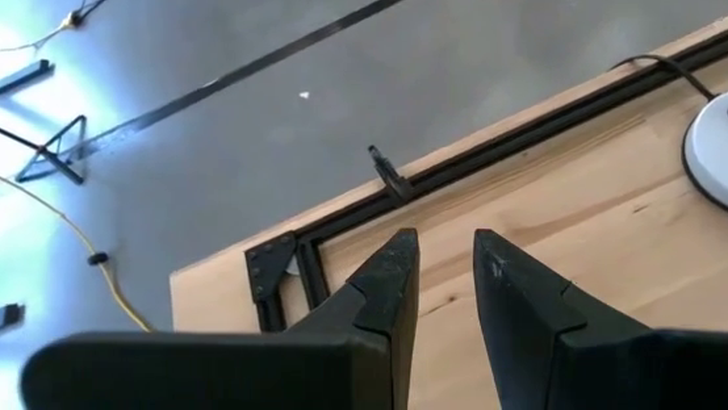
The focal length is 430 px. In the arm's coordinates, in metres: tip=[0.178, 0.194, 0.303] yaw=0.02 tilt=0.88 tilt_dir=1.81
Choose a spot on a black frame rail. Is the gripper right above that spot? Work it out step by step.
Black frame rail: at (297, 243)
Spot straight below the gripper: (511, 362)
Error right in the picture ≈ -0.213 m
Error up in the picture ≈ 0.122 m
Picture right, in the arm's axes = (cos(yaw), sin(yaw)) = (cos(0.02), sin(0.02)) = (1.000, 0.020)
Picture up, in the arm's axes = (-sin(yaw), cos(yaw)) = (-0.020, 1.000)
Move = error right × picture right + error up × picture up = -0.213 × (1.000, 0.020) + 0.122 × (-0.020, 1.000) = (-0.215, 0.118) m
Goal = tip + move = (0.178, 0.194) + (-0.215, 0.118) = (-0.037, 0.312) m
Length of the move = √((-0.215)² + 0.118²) = 0.245 m
Lined up (within 0.02 m)? 0.245 ≥ 0.02, so no
